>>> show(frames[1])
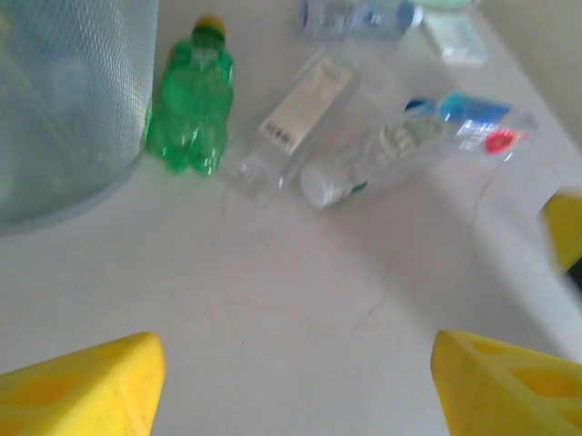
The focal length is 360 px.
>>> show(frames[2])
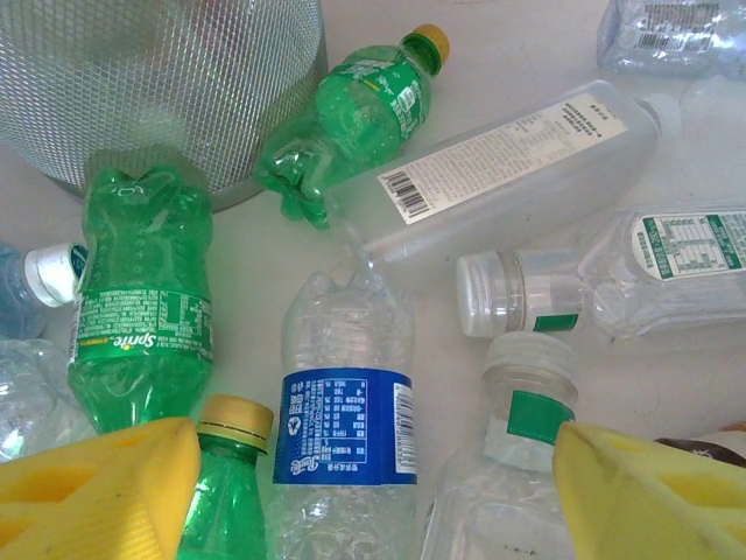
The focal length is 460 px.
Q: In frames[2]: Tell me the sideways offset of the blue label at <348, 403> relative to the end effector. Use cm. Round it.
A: 1cm to the left
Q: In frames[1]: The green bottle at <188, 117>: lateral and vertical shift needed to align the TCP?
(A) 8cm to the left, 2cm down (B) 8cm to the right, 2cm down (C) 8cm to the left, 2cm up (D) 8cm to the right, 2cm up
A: C
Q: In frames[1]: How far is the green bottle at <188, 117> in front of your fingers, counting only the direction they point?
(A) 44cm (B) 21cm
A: B
